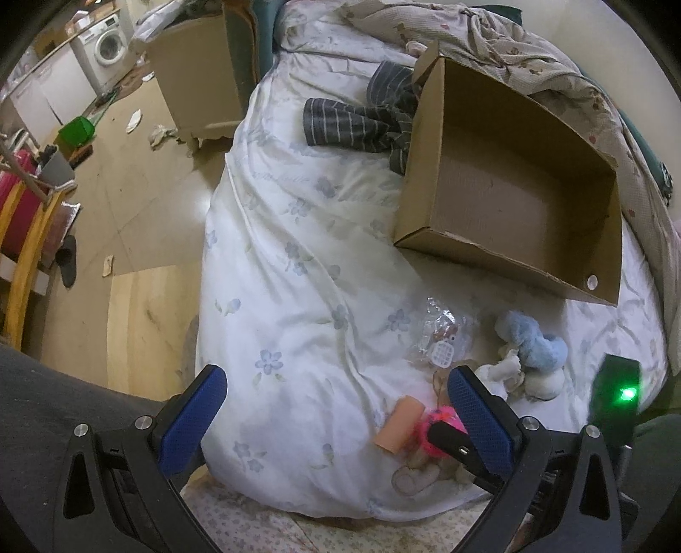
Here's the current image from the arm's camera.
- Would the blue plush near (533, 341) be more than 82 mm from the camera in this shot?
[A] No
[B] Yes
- [B] Yes
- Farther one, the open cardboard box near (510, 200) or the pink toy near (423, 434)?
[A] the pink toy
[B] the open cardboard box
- [B] the open cardboard box
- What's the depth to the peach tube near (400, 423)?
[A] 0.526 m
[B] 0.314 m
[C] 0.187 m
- [C] 0.187 m
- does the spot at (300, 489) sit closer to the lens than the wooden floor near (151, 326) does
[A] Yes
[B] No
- [A] Yes
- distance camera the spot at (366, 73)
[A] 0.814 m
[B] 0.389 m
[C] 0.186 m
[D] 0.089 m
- [B] 0.389 m
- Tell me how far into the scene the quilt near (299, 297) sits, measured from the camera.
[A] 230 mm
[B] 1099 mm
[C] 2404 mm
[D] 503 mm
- [A] 230 mm
